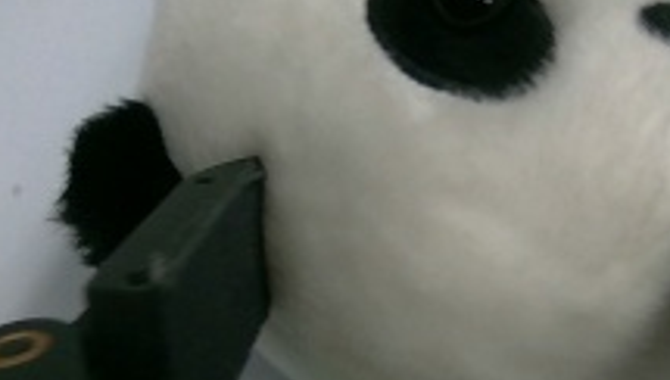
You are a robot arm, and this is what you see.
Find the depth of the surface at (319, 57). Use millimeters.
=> ~98 millimeters
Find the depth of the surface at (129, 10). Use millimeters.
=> ~205 millimeters
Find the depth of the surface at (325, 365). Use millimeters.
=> ~99 millimeters
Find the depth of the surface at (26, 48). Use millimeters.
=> ~197 millimeters
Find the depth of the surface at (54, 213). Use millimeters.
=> ~177 millimeters
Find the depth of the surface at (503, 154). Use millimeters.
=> ~91 millimeters
